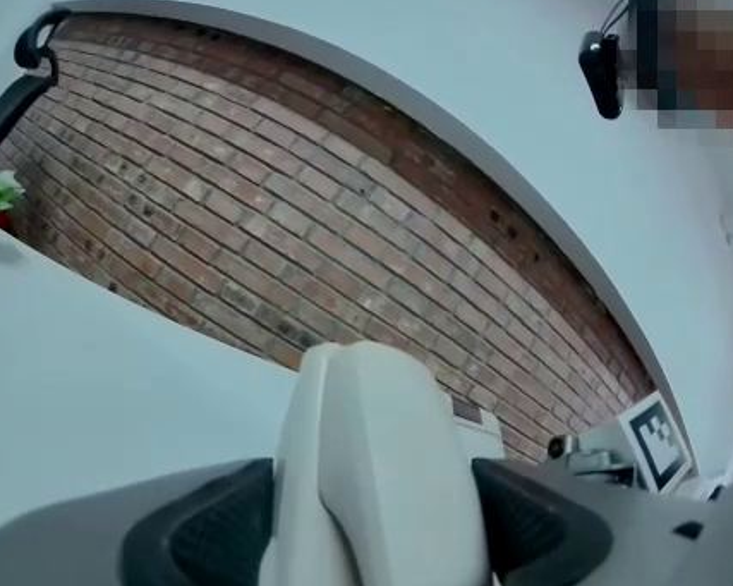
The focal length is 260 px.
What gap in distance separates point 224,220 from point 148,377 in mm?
478

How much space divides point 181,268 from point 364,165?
536 millimetres

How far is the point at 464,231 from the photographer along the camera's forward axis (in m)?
0.69

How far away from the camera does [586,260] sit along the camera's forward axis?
2.075 feet

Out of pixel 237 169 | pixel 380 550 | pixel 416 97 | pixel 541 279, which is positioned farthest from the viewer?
pixel 541 279

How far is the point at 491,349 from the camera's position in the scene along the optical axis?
693 millimetres

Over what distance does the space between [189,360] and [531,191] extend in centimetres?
79.8

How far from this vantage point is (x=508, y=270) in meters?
0.71

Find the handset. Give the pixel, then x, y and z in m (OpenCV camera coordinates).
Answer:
[380,519], at (0.003, 0.054, 0.048)

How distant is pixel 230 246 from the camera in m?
0.61

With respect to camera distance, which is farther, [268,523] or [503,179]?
[503,179]

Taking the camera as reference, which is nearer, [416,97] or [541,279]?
[416,97]

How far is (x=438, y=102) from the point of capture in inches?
21.43

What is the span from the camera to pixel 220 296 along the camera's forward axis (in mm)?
602

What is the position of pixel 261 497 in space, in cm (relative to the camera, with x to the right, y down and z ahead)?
(-3.4, 6.3, 6.3)

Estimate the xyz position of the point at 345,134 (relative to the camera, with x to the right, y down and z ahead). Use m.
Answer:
(-0.055, -0.422, 0.656)

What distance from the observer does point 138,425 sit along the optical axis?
7.16 inches

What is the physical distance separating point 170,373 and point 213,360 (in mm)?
84
